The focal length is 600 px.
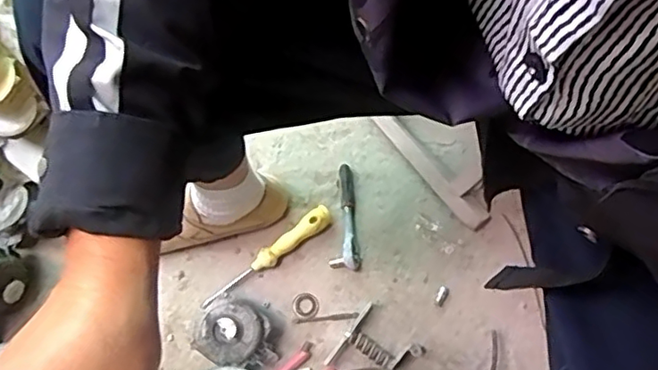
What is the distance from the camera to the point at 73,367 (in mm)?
271

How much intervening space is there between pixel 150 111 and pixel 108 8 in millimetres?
56

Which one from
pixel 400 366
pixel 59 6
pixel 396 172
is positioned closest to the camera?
pixel 59 6

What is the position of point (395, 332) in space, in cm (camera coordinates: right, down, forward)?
(8.6, 19.0, 76.1)

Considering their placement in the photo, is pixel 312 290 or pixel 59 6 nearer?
pixel 59 6

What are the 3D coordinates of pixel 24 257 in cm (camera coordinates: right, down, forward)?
(-41.0, 9.8, 81.4)

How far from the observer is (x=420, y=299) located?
773 mm

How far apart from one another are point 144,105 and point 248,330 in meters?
0.46

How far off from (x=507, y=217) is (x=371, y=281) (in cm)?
20.5

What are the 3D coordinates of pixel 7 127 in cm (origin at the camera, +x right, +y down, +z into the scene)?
(-37.7, -6.8, 71.5)

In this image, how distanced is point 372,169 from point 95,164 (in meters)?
0.57

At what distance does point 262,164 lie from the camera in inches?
33.44

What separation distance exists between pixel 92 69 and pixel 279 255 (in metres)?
0.51

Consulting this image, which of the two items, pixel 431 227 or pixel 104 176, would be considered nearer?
pixel 104 176

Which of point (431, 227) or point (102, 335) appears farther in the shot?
point (431, 227)

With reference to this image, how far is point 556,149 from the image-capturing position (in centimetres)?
30.8

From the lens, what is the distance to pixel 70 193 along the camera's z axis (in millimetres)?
297

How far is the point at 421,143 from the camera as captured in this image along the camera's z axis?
0.85m

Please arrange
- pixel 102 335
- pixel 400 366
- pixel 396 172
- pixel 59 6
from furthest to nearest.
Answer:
pixel 396 172 → pixel 400 366 → pixel 59 6 → pixel 102 335

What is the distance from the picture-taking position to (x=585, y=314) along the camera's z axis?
0.39 metres

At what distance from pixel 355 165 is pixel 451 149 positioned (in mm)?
137

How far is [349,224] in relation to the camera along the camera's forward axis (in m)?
0.80

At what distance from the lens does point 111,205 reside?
296mm
